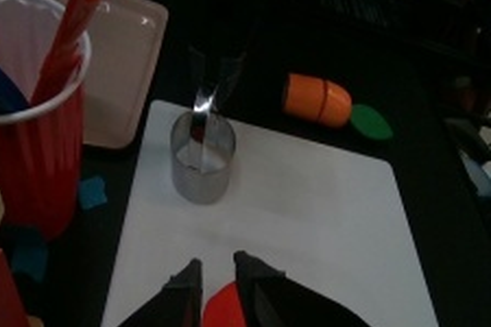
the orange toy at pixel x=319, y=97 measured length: 7.3 centimeters
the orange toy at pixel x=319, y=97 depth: 36.3 centimeters
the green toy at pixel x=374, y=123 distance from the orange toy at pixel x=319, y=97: 7.9 centimeters
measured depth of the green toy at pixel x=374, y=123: 39.1 centimeters
